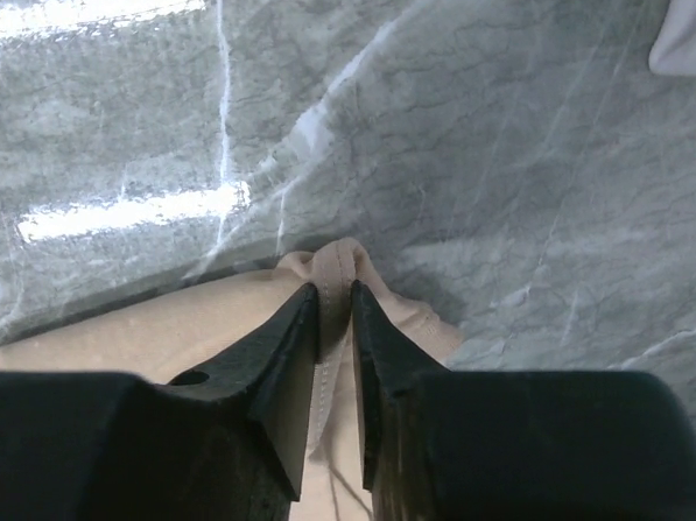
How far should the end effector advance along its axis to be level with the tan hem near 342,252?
0.6 inches.
